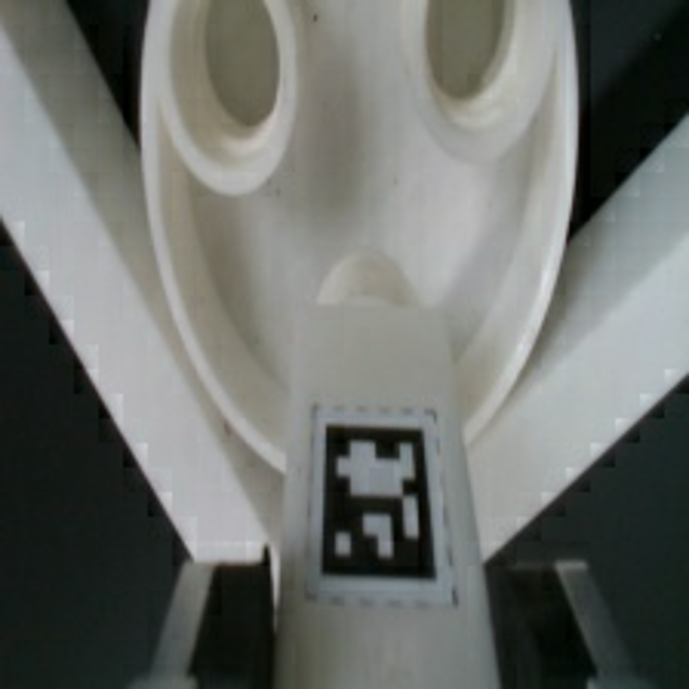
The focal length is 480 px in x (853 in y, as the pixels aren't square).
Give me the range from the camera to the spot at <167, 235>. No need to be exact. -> Approximately 122 mm.
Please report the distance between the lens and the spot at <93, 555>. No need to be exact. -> Estimated at 182 mm.
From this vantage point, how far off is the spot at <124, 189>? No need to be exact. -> It's about 135 mm away.
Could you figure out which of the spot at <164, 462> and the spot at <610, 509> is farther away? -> It would be the spot at <610, 509>.
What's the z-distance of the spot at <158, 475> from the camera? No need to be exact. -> Close to 138 mm.
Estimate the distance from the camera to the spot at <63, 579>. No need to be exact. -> Looks like 185 mm.
